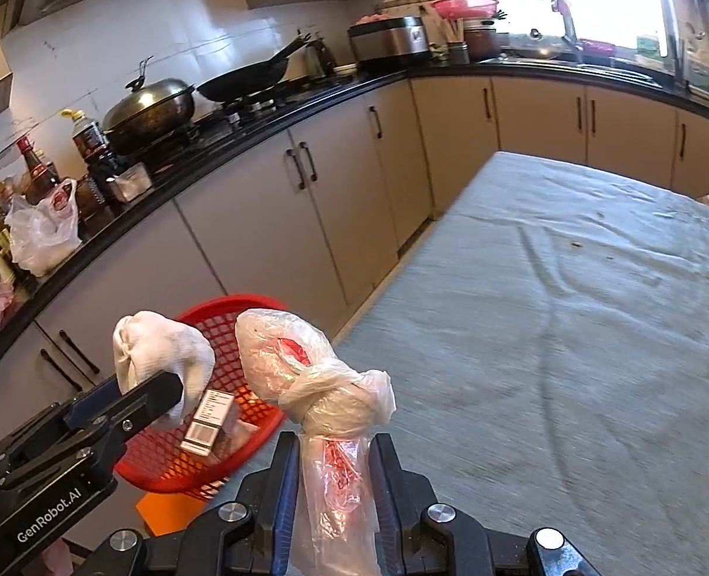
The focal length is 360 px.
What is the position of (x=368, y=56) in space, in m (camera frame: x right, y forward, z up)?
(0.079, 1.356, 1.028)

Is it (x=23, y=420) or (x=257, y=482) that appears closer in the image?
(x=257, y=482)

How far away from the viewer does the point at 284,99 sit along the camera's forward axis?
1156 millimetres

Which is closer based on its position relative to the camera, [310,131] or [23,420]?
[23,420]

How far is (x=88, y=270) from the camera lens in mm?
567

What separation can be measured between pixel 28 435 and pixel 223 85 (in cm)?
115.5

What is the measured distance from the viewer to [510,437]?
185 mm

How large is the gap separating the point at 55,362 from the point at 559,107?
167.0cm

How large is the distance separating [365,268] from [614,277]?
1.12 metres

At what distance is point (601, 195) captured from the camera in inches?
14.83

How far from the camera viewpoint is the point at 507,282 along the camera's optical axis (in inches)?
11.30

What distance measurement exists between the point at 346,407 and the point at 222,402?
292 mm

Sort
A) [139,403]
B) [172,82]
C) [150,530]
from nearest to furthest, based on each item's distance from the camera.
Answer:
[139,403] → [150,530] → [172,82]

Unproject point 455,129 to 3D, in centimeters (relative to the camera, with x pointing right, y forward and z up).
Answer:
(43.0, 139.8, 68.5)

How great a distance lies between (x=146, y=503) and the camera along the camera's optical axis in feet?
1.19

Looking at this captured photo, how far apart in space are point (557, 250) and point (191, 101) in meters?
1.01

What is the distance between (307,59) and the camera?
1488mm

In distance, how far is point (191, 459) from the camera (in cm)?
32.0

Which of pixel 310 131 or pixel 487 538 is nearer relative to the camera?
pixel 487 538

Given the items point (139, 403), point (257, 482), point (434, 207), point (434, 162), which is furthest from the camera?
point (434, 207)

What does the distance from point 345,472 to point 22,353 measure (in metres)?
0.72

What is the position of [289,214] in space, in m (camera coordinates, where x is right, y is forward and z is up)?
(-0.180, 0.998, 0.212)

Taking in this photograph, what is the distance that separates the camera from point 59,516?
0.07 metres
